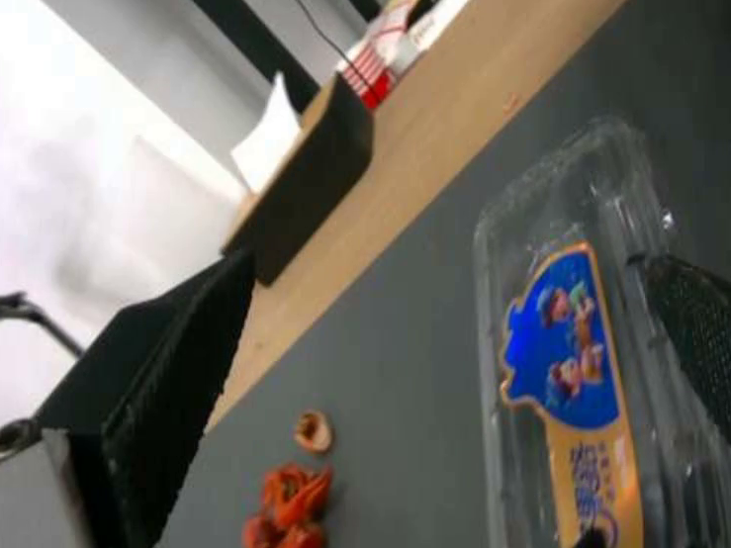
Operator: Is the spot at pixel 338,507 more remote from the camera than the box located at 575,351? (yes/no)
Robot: yes
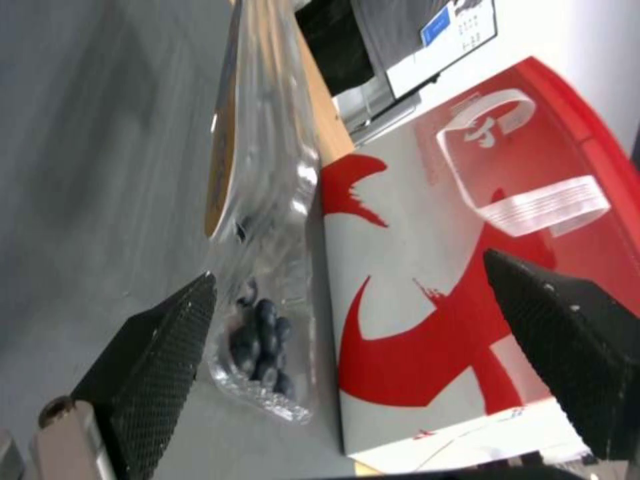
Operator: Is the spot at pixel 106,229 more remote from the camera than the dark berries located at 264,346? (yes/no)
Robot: no
